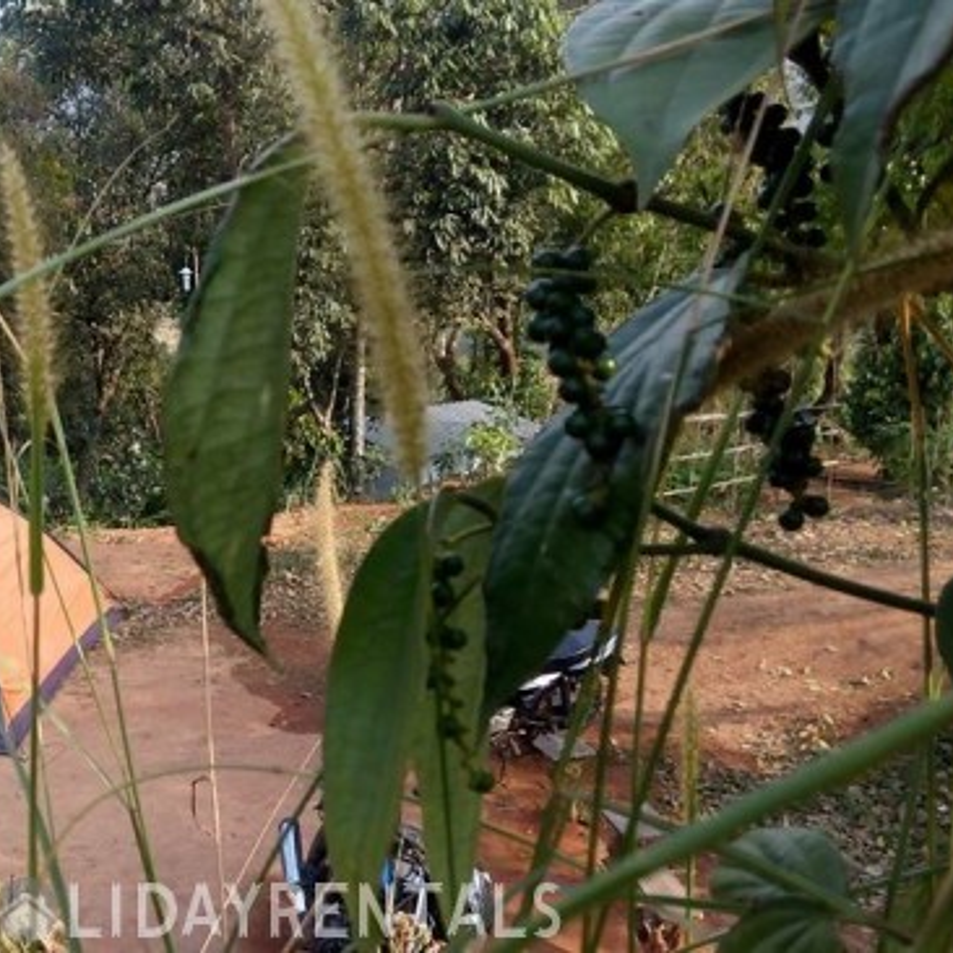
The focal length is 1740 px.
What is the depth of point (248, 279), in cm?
52.4
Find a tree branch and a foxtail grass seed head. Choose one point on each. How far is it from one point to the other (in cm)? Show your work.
Tree branch: pixel (777, 563), depth ≈ 55.9 cm
Foxtail grass seed head: pixel (29, 290), depth ≈ 56.6 cm
Offset across the image ≈ 25.7 cm
Depth offset = 56.6 - 55.9 = 0.7 cm
Distance = sqrt(offset across the image^2 + depth offset^2) = sqrt(25.7^2 + 0.7^2) = 25.7 cm
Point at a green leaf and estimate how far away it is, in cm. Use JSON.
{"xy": [238, 399], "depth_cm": 53.7}
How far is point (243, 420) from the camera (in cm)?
53.8
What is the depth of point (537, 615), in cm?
51.1
